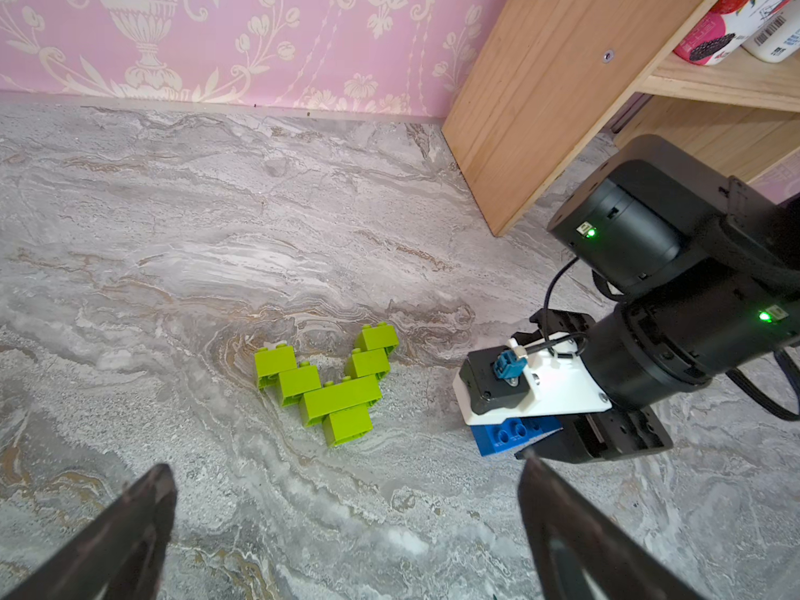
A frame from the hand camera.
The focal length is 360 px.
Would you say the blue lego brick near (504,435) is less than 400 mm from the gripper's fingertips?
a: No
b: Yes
b: Yes
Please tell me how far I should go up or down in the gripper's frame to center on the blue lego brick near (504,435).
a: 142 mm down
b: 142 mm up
a: 142 mm down
